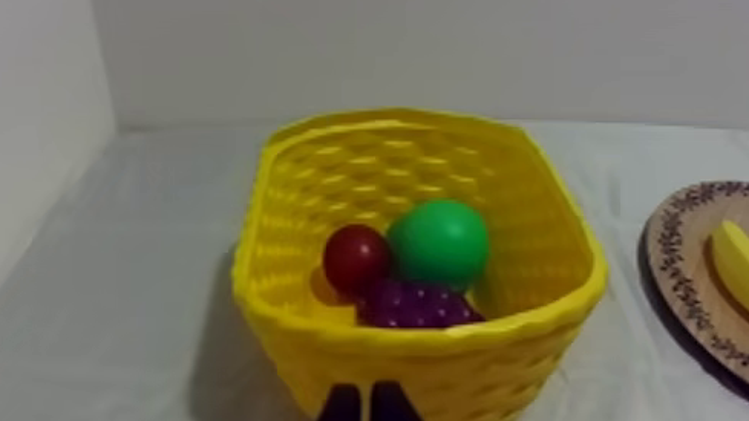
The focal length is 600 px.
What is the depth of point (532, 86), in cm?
66.9
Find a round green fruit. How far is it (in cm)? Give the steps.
Pixel: (438, 242)
Edges: (390, 229), (488, 254)
Size in pixels = √((488 - 390)² + (254 - 229)²) = 101 px
True size ≈ 7.1 cm
Distance = focal length · true size / size in pixels = 600 · 7.1 / 101 = 42.2 cm
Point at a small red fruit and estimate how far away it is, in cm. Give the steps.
Pixel: (357, 254)
Edges: (328, 280), (381, 236)
Size in pixels = √((381 - 328)² + (280 - 236)²) = 69 px
True size ≈ 4.8 cm
Distance = focal length · true size / size in pixels = 600 · 4.8 / 69 = 41.7 cm
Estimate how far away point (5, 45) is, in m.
0.469
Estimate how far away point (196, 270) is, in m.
0.478
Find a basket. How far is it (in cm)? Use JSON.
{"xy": [449, 374], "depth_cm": 25.8}
